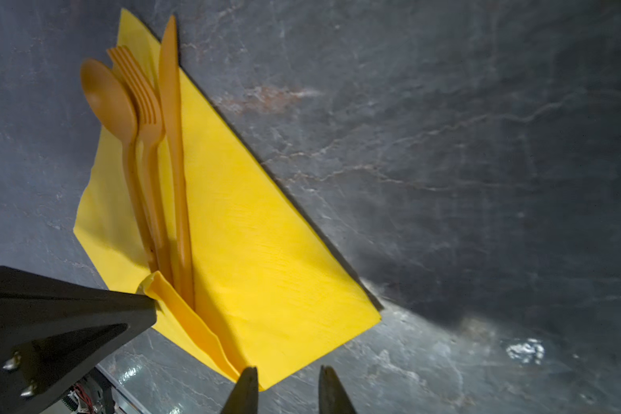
the paper @ x=281, y=305 fingertip range ... 5 cm
